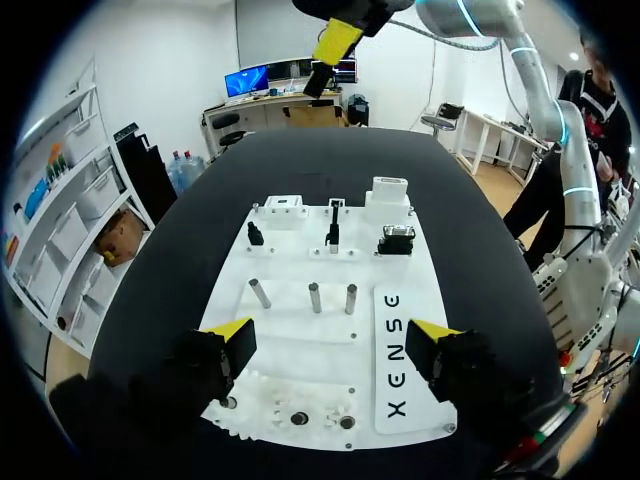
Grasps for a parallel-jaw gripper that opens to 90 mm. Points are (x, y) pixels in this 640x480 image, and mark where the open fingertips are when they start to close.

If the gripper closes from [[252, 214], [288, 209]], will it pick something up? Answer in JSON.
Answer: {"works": false, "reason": "finger_hits_object"}

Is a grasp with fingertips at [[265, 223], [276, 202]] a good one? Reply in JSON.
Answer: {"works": true}

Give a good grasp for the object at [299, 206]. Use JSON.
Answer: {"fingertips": [[256, 213], [313, 213]]}

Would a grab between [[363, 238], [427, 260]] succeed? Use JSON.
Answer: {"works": true}

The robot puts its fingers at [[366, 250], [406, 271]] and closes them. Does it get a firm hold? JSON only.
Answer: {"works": false, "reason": "slips"}

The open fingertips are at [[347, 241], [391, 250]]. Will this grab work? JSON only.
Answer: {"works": false, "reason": "misses"}

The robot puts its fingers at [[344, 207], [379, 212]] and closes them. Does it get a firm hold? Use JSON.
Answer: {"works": false, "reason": "finger_hits_object"}

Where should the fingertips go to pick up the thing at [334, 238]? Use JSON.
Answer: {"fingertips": [[323, 225], [346, 227]]}

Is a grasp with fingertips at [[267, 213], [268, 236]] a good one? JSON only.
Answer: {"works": false, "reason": "finger_hits_object"}

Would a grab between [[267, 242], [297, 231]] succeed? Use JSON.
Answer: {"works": false, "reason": "finger_hits_object"}

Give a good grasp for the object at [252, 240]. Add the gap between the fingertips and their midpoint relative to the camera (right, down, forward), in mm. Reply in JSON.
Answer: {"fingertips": [[243, 249], [273, 238]], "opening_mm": 39, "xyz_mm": [-85, -1, 242]}

